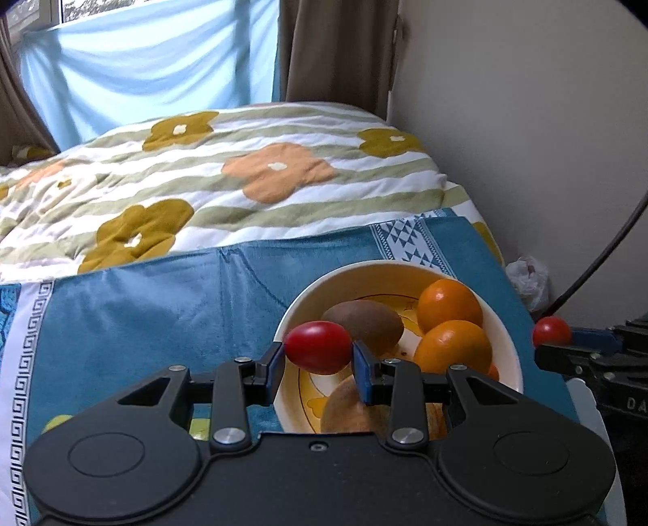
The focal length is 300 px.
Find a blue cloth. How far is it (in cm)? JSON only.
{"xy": [100, 73], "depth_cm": 87.2}
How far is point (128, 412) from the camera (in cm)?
6.3
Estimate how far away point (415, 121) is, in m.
1.105
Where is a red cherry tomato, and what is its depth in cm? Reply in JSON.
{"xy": [318, 347], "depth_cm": 14.0}
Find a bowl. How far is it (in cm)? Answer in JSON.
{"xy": [395, 283], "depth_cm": 27.3}
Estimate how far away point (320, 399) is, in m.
0.214
